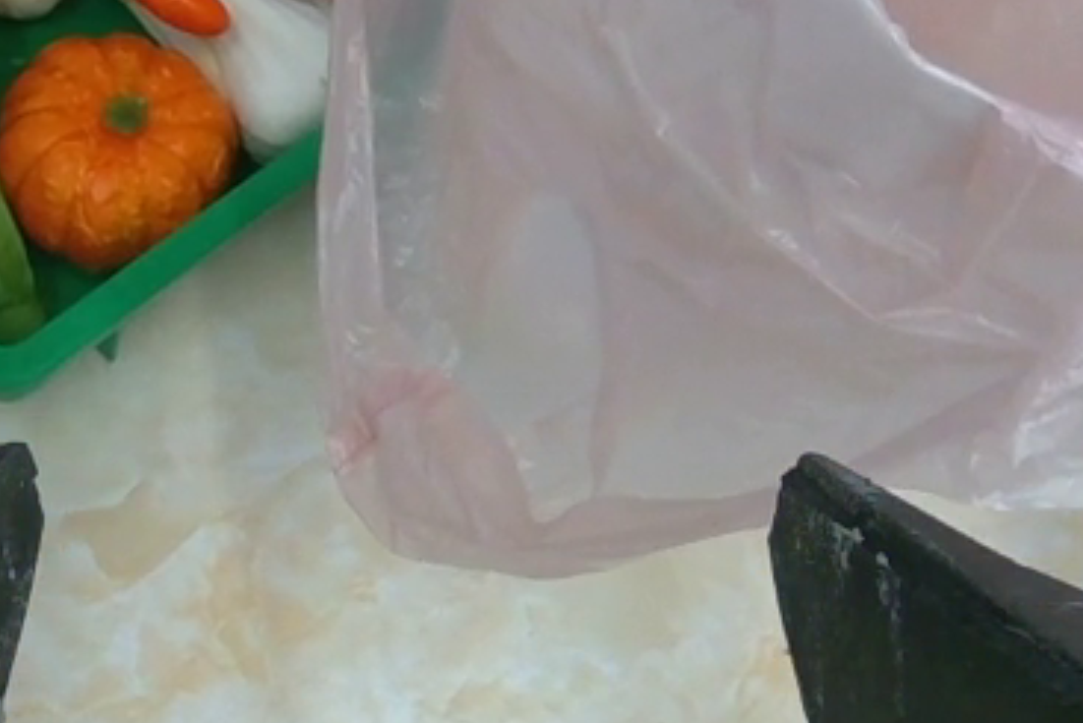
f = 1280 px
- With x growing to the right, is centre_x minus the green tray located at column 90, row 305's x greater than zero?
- yes
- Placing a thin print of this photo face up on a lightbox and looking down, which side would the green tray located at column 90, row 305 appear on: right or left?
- left
